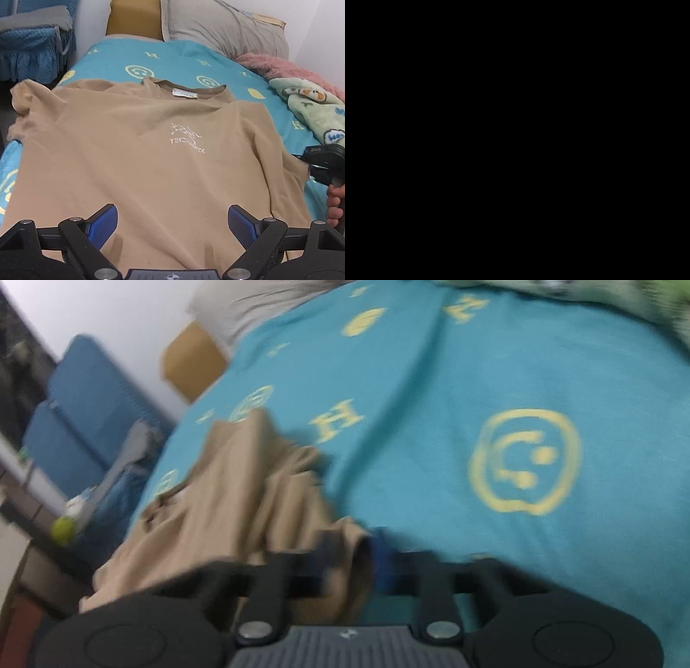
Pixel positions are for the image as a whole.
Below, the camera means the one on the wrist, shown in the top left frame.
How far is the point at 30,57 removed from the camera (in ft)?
2.358

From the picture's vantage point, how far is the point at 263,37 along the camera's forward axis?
3.150 feet

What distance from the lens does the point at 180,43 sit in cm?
83.0

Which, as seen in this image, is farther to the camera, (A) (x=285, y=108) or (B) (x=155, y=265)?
(A) (x=285, y=108)

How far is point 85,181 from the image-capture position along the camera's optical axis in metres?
0.255

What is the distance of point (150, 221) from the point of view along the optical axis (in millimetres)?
217

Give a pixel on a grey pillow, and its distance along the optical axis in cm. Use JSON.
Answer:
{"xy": [219, 23], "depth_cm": 89.4}

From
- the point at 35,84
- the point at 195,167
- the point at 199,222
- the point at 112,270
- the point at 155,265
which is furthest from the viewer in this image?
the point at 35,84

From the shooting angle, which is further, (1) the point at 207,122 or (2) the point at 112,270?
(1) the point at 207,122

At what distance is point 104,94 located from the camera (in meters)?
0.389

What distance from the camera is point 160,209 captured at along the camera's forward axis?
233 millimetres

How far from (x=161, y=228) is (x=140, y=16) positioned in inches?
37.53

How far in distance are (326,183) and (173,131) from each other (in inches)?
10.74

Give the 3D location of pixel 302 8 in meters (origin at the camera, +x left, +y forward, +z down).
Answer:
(-0.766, 1.023, -0.799)

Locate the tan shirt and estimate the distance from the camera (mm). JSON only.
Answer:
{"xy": [147, 161], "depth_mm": 291}

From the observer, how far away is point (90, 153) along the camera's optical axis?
0.288 metres

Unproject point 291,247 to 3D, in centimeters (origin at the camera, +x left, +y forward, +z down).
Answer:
(-5.5, 8.5, 4.8)

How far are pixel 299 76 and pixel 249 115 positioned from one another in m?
0.471

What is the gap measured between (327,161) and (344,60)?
36.87 inches
